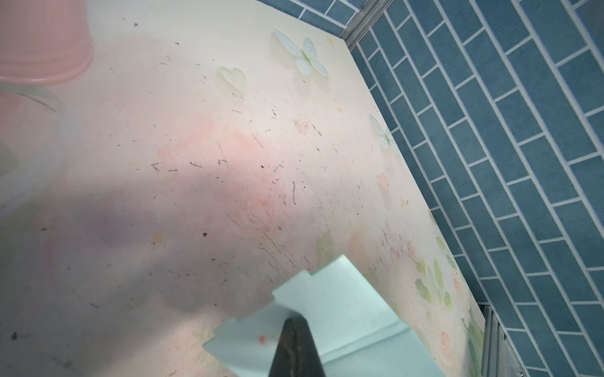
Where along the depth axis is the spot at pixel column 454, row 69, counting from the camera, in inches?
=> 18.1
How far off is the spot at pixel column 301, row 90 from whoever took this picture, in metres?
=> 0.340
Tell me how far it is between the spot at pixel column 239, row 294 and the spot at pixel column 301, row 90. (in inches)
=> 11.8
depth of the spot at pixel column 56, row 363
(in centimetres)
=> 10.9
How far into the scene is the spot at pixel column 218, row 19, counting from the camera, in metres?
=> 0.276
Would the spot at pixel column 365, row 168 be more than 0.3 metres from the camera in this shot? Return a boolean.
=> True
